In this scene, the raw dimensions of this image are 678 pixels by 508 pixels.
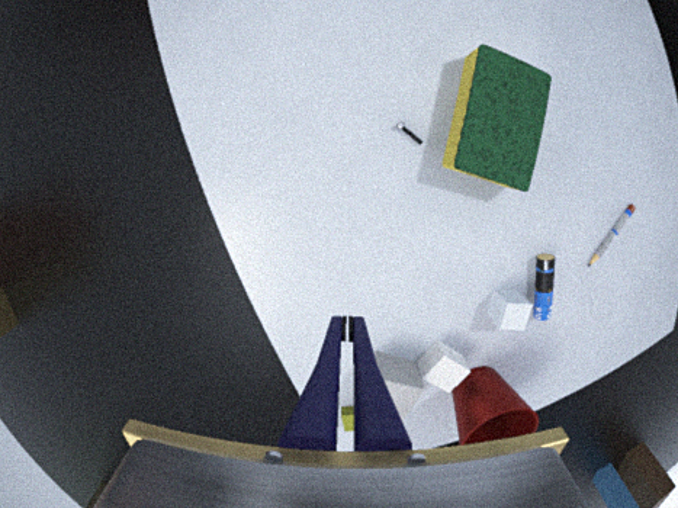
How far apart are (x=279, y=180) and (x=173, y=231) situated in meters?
0.92

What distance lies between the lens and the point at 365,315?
30.9 centimetres

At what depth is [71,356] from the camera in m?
1.25

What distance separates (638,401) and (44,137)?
145.45 inches

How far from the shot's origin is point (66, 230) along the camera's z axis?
1.03 meters

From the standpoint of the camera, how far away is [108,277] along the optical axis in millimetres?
1090

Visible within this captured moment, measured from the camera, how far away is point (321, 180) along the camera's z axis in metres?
0.27

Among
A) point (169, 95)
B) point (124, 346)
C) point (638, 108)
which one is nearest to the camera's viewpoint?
point (638, 108)

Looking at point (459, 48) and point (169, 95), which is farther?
point (169, 95)

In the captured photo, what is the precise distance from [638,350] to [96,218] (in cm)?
163.7

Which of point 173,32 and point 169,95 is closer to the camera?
point 173,32

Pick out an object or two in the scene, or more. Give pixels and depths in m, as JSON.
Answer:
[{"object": "bolt", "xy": [408, 132], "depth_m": 0.250}, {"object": "cup", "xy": [487, 402], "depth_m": 0.261}, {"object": "battery", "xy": [543, 286], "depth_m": 0.275}, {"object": "pencil", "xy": [613, 234], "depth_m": 0.264}, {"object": "sponge", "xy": [498, 118], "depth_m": 0.212}, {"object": "block", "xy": [443, 366], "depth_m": 0.290}]

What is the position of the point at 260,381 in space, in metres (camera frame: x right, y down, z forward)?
(-0.325, 0.522, 1.204)

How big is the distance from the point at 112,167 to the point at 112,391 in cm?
118.3

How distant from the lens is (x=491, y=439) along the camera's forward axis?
0.947 ft

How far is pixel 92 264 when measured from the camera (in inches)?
42.32

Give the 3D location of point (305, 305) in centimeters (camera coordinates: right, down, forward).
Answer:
(-3.3, 5.1, 30.7)

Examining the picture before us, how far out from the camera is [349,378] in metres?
0.33
